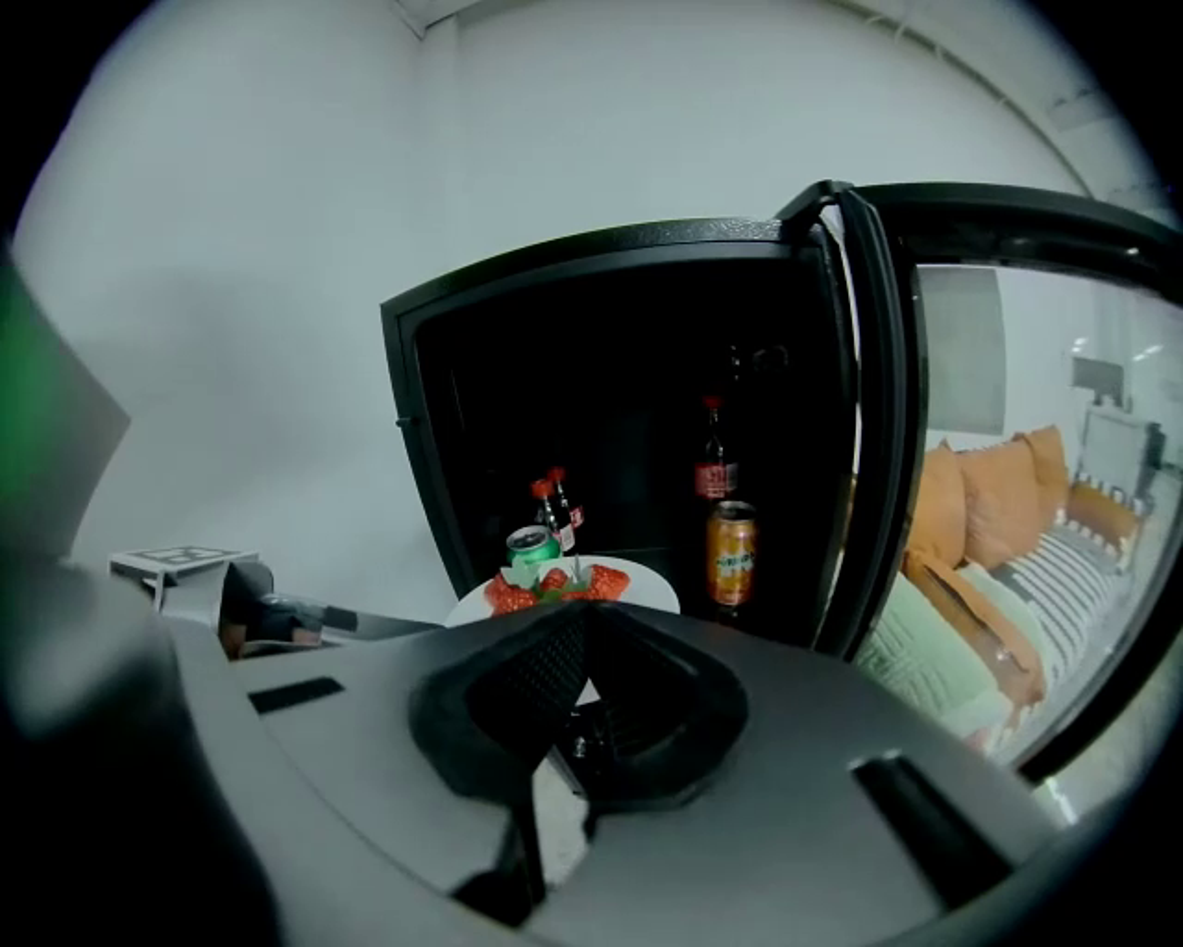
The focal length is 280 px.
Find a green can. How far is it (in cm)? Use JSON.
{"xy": [531, 544], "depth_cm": 28.9}
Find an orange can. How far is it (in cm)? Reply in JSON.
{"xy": [732, 520], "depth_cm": 27.3}
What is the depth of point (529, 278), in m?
0.168
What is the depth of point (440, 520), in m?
0.233
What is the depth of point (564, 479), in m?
0.406
